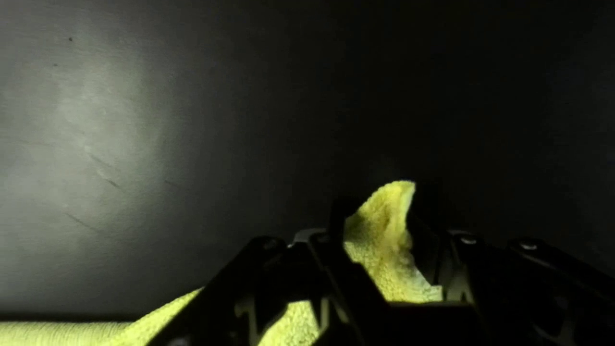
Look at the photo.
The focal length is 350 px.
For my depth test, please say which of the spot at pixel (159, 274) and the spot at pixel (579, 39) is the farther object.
It's the spot at pixel (159, 274).
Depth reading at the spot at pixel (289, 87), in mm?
Around 163 mm.
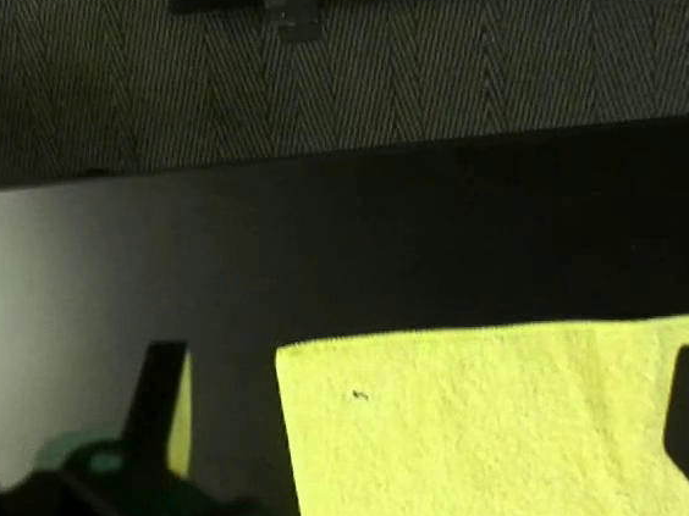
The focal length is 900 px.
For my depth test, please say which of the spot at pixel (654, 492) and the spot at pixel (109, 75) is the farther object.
It's the spot at pixel (109, 75).
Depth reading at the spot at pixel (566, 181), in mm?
Around 506 mm.
